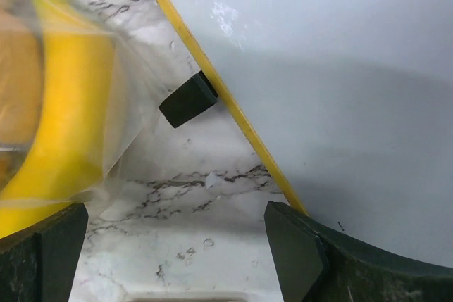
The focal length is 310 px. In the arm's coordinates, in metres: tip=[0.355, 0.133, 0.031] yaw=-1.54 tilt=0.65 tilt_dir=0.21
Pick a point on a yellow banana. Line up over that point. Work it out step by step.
Yellow banana: at (62, 165)
Spot straight below the gripper: (181, 196)
Offset right in the picture ≈ -0.041 m
Offset up in the picture ≈ 0.027 m
Picture right, in the arm's axes = (cos(yaw), sin(yaw)) = (cos(-1.54), sin(-1.54)) = (0.031, -1.000)
Picture up, in the arm's axes = (-sin(yaw), cos(yaw)) = (1.000, 0.031)
Move = offset right * picture right + offset up * picture up = -0.041 * (0.031, -1.000) + 0.027 * (1.000, 0.031) = (0.026, 0.042) m
Target = tip + move = (0.355, 0.133) + (0.026, 0.042) = (0.381, 0.175) m
Distance to move = sqrt(0.026^2 + 0.042^2) = 0.049 m
Lined up before moving (within 0.02 m)? 0.049 >= 0.02, so no
